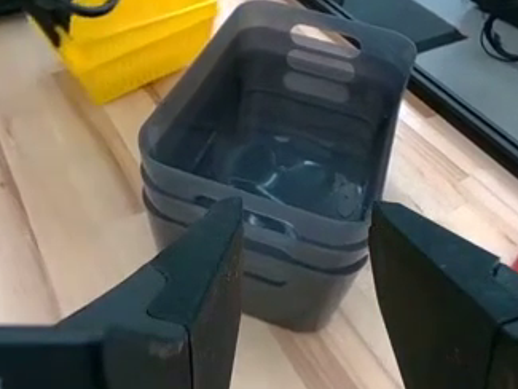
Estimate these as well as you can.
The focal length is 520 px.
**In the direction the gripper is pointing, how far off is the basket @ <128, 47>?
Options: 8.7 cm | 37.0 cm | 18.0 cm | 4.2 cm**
37.0 cm

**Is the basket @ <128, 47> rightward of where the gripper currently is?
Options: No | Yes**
No

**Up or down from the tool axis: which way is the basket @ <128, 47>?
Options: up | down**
down

